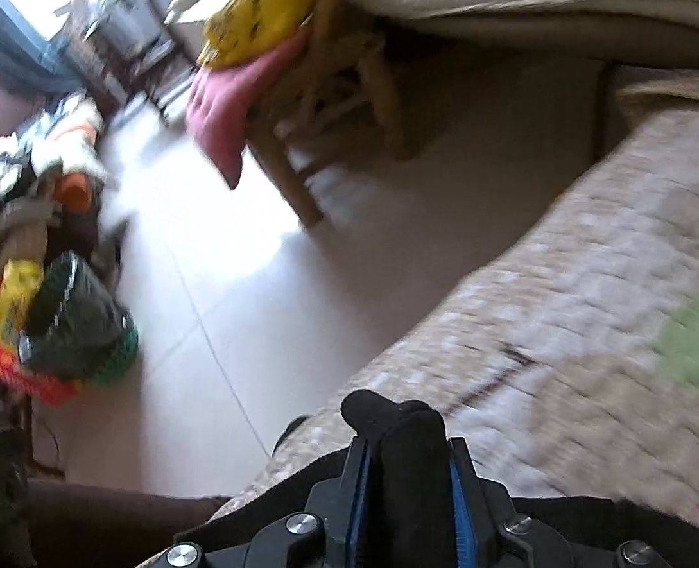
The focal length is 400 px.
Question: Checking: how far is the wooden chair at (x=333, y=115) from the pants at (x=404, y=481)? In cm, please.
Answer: 71.6 cm

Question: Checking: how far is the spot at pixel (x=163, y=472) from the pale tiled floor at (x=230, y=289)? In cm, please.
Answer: 41.0 cm

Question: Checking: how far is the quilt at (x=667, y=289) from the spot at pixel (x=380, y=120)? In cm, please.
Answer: 68.5 cm

